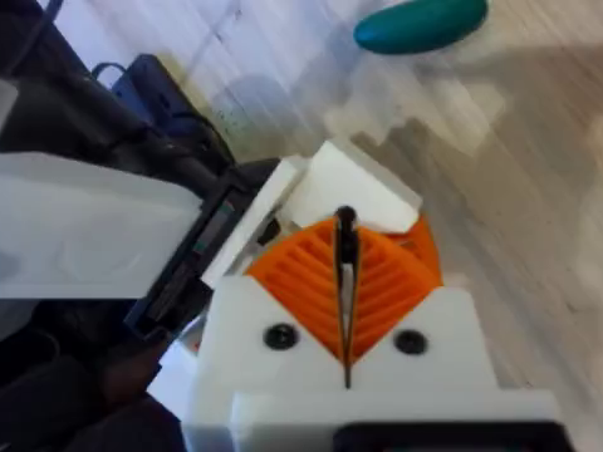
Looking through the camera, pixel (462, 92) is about 0.33 m away.
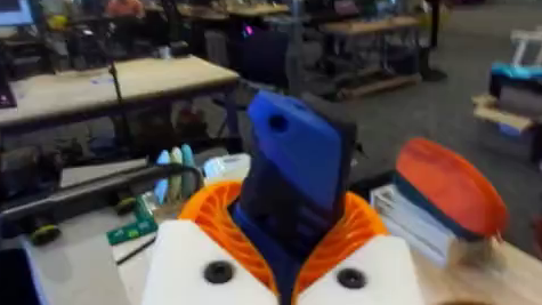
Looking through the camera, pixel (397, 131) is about 3.11 m away.
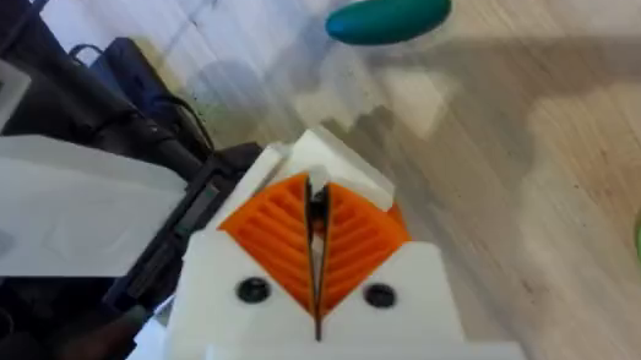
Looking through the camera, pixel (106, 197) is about 0.18 m away.
